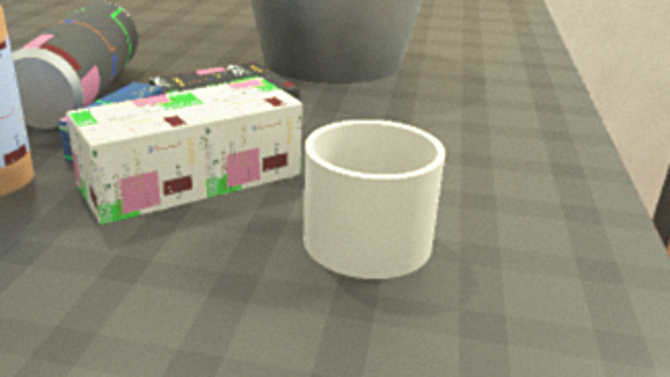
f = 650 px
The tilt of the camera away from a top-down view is 62 degrees.
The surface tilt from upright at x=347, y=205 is 0 degrees.
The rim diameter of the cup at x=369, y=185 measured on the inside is 5.3 cm.
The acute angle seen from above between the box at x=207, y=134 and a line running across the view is 33 degrees.
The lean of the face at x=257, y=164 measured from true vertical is 0 degrees.
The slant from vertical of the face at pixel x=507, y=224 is 90 degrees.
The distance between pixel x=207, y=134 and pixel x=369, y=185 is 9.7 cm.
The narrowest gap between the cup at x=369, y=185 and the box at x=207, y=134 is 4.2 cm.
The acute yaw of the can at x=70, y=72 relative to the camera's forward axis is 2 degrees.
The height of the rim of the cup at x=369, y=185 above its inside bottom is 4.3 cm.
